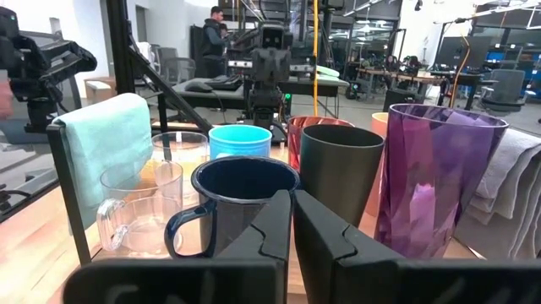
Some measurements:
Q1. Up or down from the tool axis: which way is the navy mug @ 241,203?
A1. down

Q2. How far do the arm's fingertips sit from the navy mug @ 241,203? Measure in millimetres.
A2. 115

